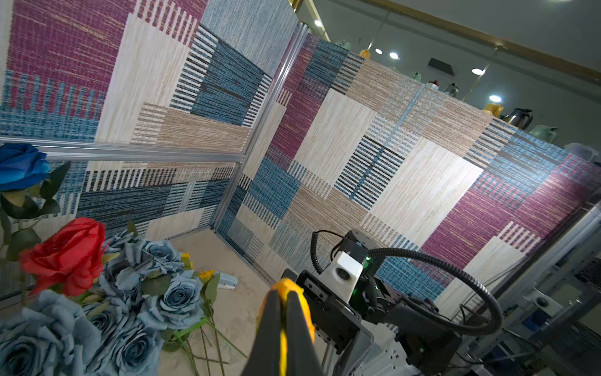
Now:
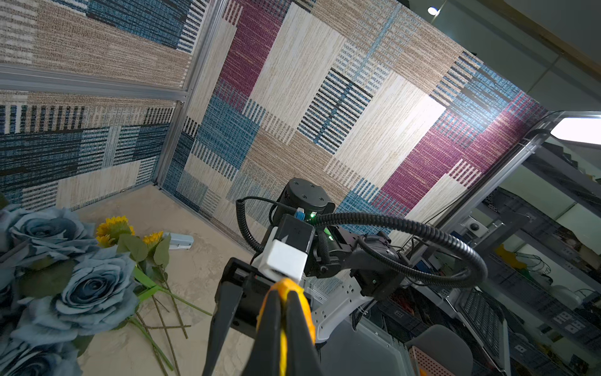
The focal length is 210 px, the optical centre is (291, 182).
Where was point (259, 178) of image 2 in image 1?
[298, 228]
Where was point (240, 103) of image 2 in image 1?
[286, 163]
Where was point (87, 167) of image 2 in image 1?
[169, 211]
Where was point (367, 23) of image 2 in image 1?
[395, 100]
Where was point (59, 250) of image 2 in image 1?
[165, 266]
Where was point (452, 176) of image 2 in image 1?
[503, 239]
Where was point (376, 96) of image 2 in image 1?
[408, 159]
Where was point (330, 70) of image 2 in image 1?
[363, 137]
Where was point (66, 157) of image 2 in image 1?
[158, 204]
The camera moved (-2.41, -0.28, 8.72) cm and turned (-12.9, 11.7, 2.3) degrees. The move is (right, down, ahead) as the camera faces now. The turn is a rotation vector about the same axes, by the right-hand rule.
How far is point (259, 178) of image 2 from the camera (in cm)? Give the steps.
Match in image 1: (298, 228)
Lens distortion: small
Corrected for the turn = (298, 228) rotated by (12.9, -11.7, -2.3) degrees = (256, 181)
Disparity in x = 256 - 259 = -3 px, too small to triangulate
Depth ≈ 82.9 cm
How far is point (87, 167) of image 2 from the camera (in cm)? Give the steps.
Match in image 1: (169, 211)
Lens distortion: small
Corrected for the turn = (169, 211) rotated by (12.9, -11.7, -2.3) degrees = (105, 171)
Disparity in x = 105 - 87 = 18 px
Pixels from centre = 105 - 291 = -186 px
Depth = (focal length × move right - pixels from centre × move ahead) / disparity = (210 × (-2.41) - (-186) × 8.72) / 18 = (-506.1 - (-1621.92)) / 18 = 1115.82 / 18 = 62.0 cm
